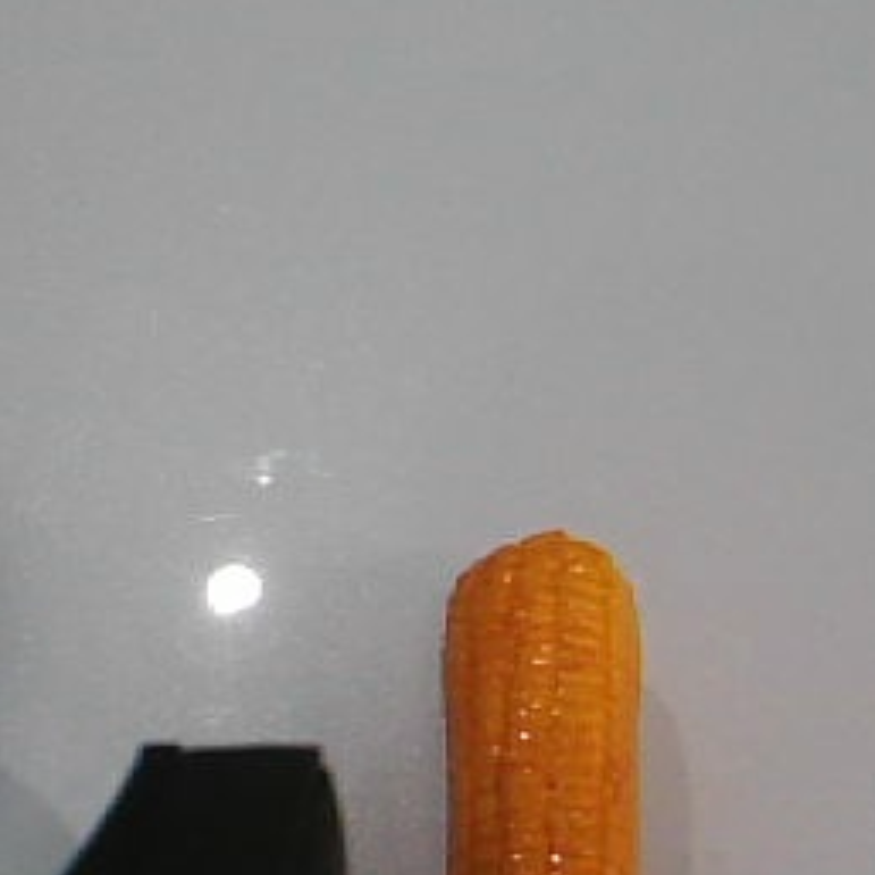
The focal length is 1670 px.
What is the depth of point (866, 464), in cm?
43.1
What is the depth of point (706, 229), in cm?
47.8
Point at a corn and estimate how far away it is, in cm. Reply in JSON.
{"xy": [539, 624], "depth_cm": 35.5}
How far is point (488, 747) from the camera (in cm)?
34.3
